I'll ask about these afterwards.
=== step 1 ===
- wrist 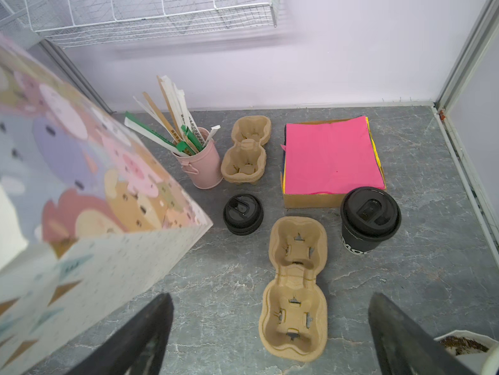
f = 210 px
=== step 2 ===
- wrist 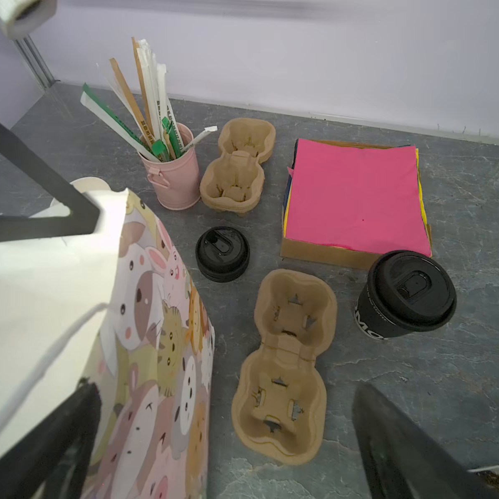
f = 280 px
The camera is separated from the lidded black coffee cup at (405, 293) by 31 centimetres.
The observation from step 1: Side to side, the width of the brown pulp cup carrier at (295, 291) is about 9 centimetres.
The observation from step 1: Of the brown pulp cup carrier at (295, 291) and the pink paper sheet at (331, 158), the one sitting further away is the pink paper sheet.
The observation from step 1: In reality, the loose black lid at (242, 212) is 9 centimetres wide.
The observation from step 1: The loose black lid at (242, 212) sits 47 centimetres from the camera.
